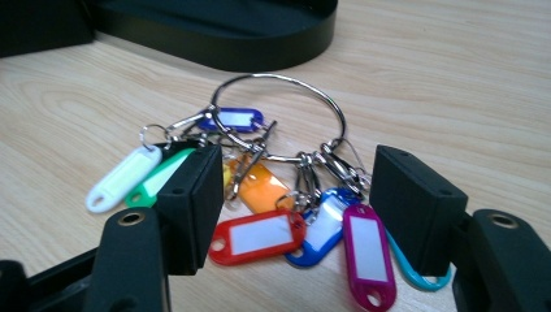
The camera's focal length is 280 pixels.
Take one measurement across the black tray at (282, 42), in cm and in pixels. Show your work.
Real span ~ 21.5 cm
Edge pixels: (113, 35), (332, 35)
Span in pixels = 332 - 113 = 219 px
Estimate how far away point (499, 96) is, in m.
0.208
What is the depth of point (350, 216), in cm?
13.3
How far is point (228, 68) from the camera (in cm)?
23.5
